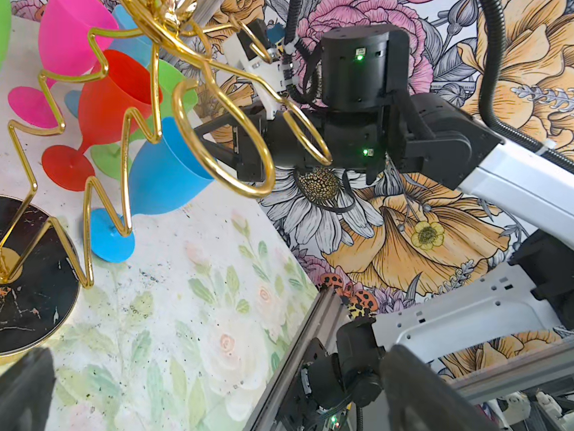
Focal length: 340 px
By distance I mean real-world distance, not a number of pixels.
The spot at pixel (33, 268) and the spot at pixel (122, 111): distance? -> My estimate is 17.7 centimeters.
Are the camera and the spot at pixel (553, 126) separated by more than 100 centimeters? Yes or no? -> No
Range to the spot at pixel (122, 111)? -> The depth is 34.4 centimeters.
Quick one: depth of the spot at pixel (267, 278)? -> 67.9 centimeters, roughly.
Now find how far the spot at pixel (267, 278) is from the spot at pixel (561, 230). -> I'd say 42.8 centimeters.
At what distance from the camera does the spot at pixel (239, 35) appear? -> Depth: 32.2 centimeters.
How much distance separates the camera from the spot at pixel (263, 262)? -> Somewhere near 70.3 centimeters.
